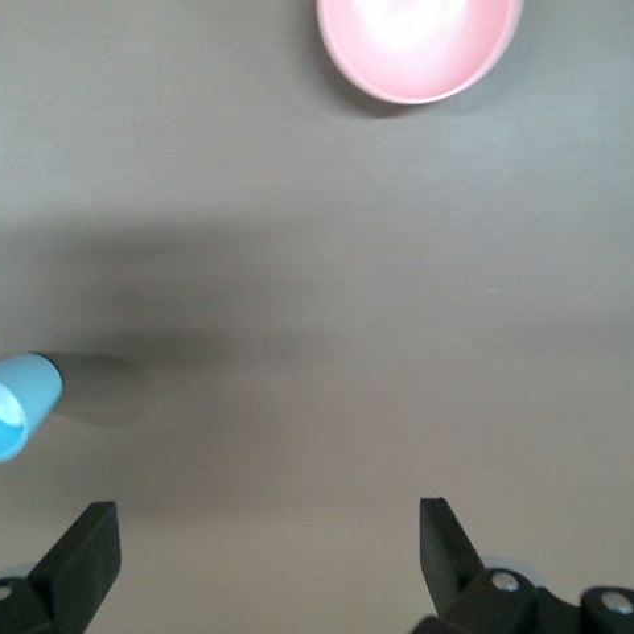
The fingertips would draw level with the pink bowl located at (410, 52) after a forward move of 254 mm.
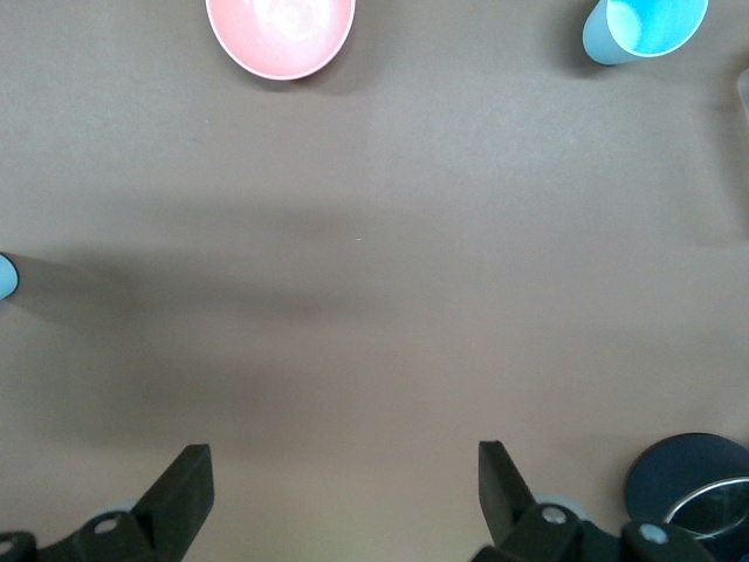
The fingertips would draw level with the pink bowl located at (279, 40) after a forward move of 310 mm.
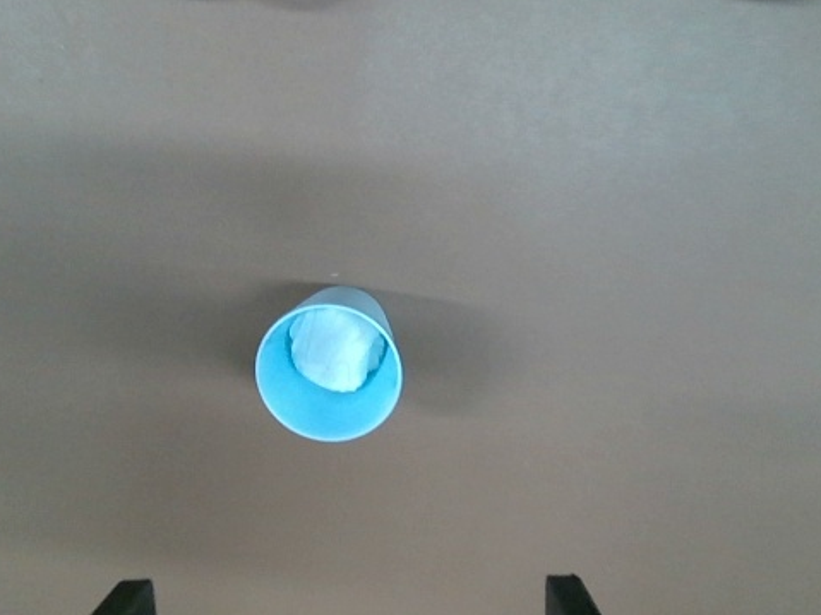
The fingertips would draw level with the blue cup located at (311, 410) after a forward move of 219 mm.
